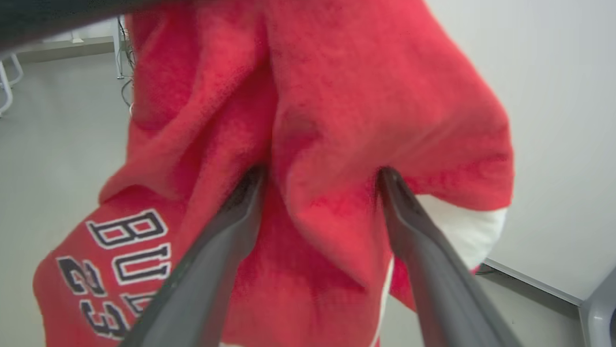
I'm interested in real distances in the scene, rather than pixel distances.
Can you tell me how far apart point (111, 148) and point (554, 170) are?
1.30 metres

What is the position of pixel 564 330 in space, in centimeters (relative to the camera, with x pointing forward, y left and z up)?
(59.4, -58.3, -36.0)

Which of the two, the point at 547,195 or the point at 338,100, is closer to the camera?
the point at 338,100

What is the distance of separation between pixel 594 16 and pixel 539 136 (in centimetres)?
20.8

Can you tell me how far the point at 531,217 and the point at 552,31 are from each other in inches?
14.33

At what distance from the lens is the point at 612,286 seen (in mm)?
512

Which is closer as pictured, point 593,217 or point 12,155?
point 593,217

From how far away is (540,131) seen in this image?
484 mm

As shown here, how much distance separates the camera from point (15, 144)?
971 mm

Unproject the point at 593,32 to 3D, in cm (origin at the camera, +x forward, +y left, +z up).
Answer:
(38.3, -44.6, 22.0)

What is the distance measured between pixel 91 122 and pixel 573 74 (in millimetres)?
1537

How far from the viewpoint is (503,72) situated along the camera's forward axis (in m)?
0.48

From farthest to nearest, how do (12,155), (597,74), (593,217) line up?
(12,155) → (593,217) → (597,74)

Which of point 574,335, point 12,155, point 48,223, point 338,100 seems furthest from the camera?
point 12,155

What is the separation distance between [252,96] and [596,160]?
639 millimetres

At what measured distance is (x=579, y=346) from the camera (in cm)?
56.1

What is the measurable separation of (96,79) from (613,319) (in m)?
2.18

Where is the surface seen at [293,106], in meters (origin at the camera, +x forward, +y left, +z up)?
(0.083, 0.004, 0.020)

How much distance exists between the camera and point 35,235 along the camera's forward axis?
72.4 cm

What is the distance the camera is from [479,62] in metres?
0.49

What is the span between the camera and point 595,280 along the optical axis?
0.53 metres

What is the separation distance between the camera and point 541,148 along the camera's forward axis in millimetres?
494

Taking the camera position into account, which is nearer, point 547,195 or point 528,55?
point 528,55
